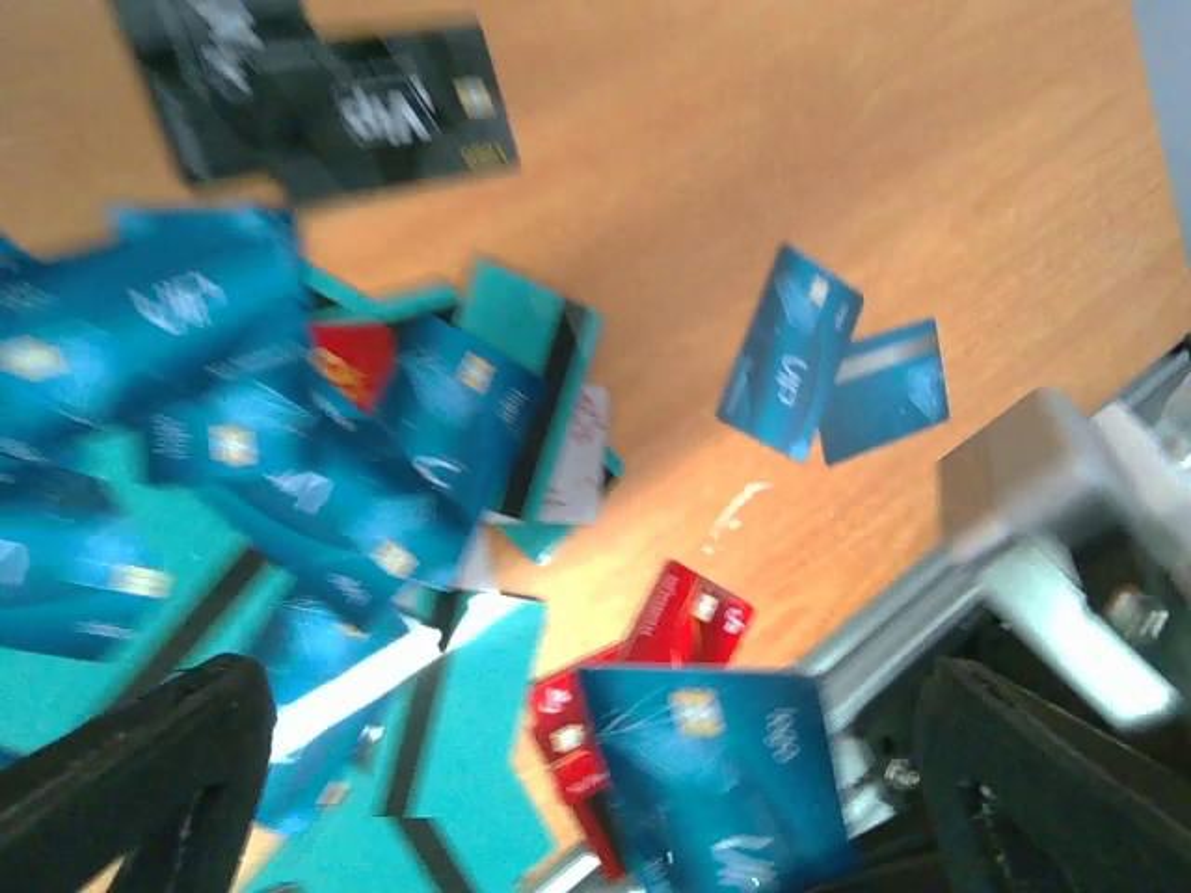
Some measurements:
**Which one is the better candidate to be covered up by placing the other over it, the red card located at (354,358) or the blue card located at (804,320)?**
The red card.

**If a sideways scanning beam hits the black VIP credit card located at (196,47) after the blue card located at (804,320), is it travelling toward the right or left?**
Left.

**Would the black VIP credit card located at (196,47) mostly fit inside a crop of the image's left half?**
Yes.

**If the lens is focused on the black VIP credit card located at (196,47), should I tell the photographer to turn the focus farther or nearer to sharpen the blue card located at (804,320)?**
Farther.

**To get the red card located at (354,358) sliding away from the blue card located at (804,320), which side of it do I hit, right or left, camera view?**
Right.

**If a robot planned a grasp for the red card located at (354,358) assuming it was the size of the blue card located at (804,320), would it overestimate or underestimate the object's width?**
Overestimate.

